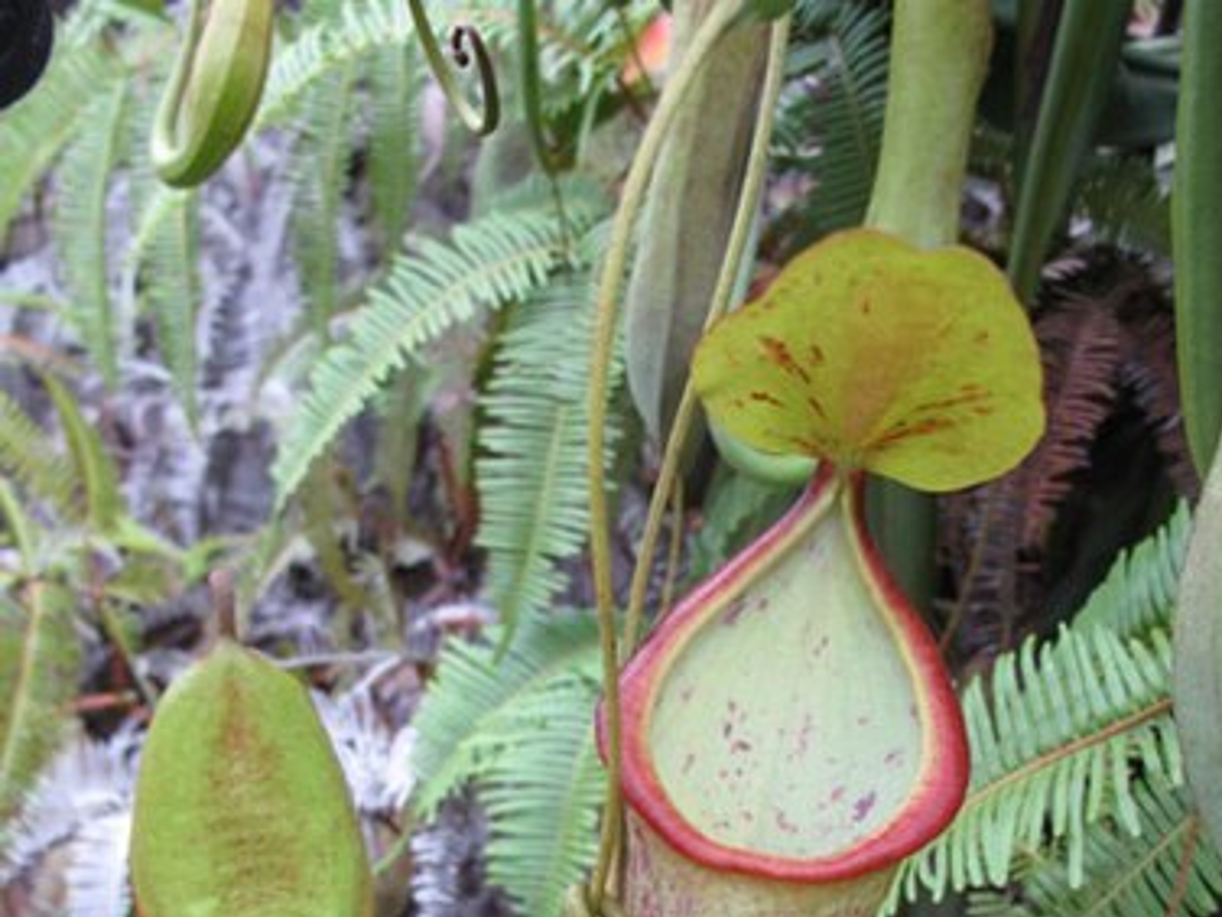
the pitcher mouth at 791,756 aperture needed (centimeters): 5.4
